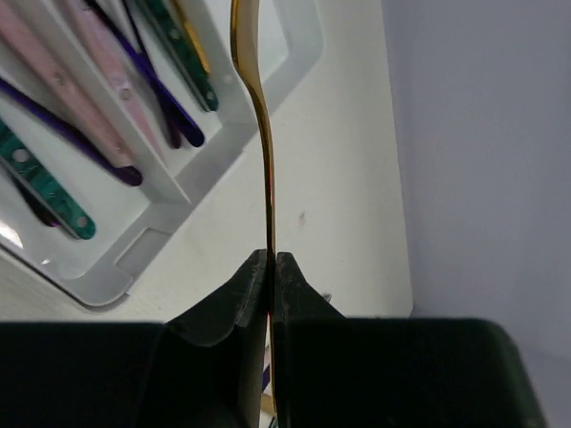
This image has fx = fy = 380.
deeper of pixel (x=398, y=23) and pixel (x=362, y=269) - pixel (x=362, y=269)
pixel (x=431, y=21) camera depth - 18.4 in
sensor-to-pixel (x=330, y=28) distance - 14.9 in
pixel (x=477, y=347) to pixel (x=431, y=21) straight line - 20.9 in
pixel (x=165, y=181) distance from viewpoint - 8.9 in
